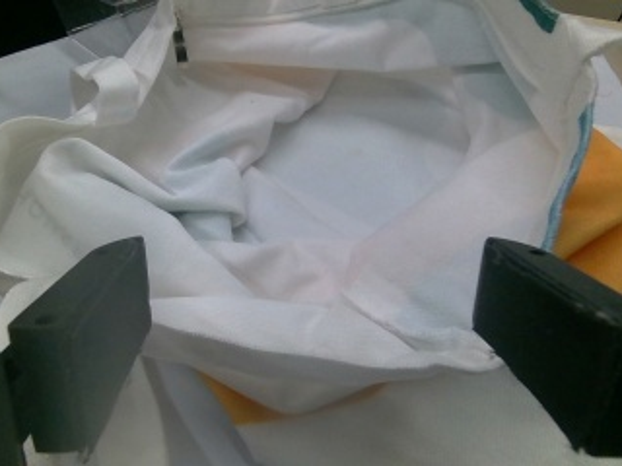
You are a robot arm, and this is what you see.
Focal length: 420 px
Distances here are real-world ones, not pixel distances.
Q: So how far is the spot at pixel 298,20 from the spot at pixel 201,136?
A: I get 114mm.
Q: Next: the spot at pixel 416,399 or the spot at pixel 298,20, which is closer to the camera?
A: The spot at pixel 416,399, I think.
Q: At what distance from the camera does the spot at pixel 39,414 appear?
A: Close to 62mm.
Q: Camera-to-spot at pixel 195,148 range?
A: It's about 233mm away.
Q: What's the distance to the spot at pixel 605,169 from the camera position?
A: The camera is 192mm from the spot at pixel 605,169.
Q: Guess how far the spot at pixel 201,136 is from the lens.
A: It's about 244mm away.
